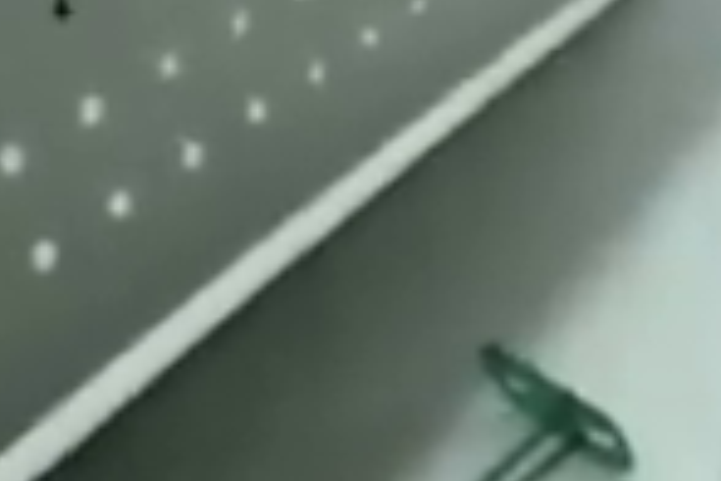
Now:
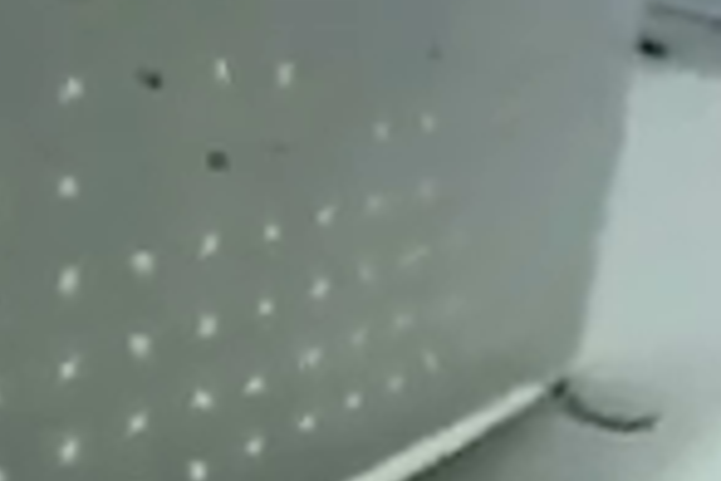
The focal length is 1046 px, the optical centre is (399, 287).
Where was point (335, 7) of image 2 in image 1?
out of view
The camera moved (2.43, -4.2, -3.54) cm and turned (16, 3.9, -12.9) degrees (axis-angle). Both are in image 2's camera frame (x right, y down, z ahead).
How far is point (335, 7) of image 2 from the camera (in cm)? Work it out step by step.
Same point in image 1: out of view, so can't triangulate
Estimated depth ≈ 31.5 cm
